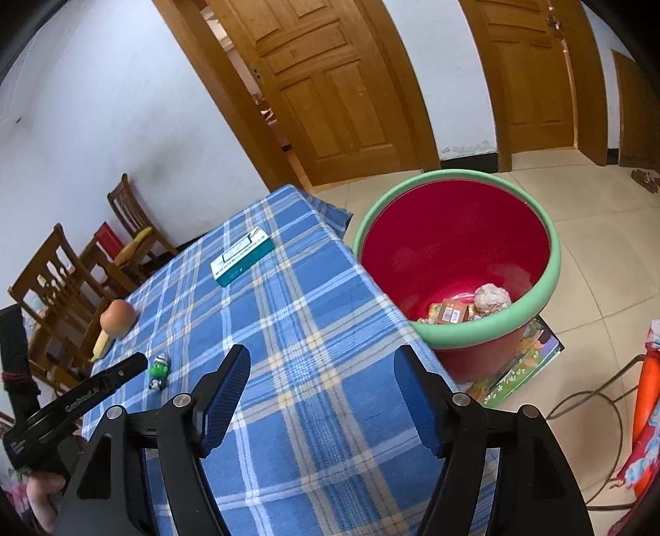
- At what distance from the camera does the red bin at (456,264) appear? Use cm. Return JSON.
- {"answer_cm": 39.4}
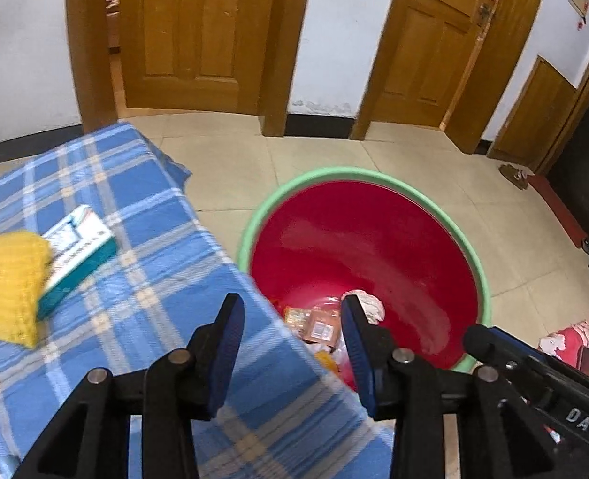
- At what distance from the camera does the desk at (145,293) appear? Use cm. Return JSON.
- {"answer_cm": 17.2}
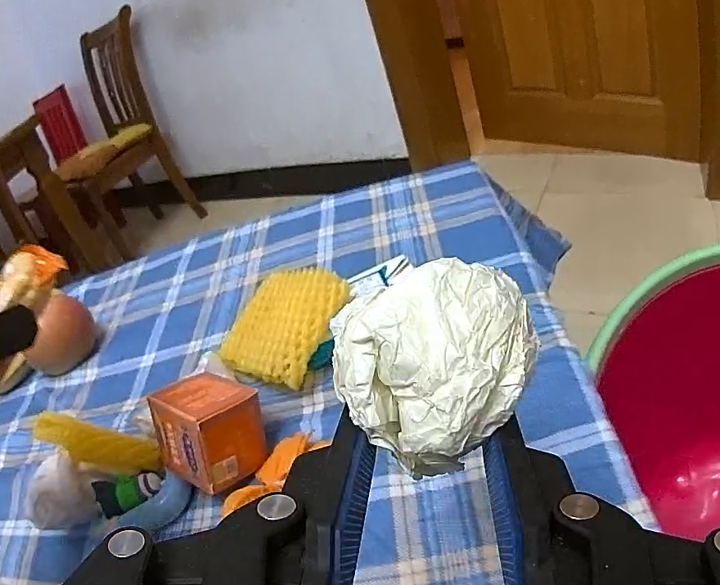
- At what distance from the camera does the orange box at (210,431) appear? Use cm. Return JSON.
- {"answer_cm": 23.1}
